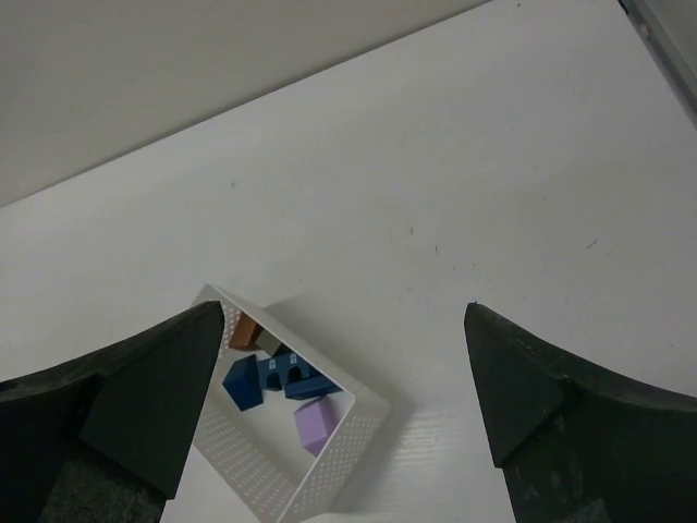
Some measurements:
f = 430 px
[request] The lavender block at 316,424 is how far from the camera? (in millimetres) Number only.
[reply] 408
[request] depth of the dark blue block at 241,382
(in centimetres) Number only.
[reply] 45.0
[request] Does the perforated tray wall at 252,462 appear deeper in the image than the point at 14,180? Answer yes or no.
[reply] no
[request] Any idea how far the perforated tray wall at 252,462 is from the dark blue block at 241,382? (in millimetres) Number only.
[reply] 79
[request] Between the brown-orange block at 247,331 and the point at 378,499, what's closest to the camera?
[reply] point at 378,499
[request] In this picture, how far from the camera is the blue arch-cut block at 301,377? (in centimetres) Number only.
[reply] 44.0
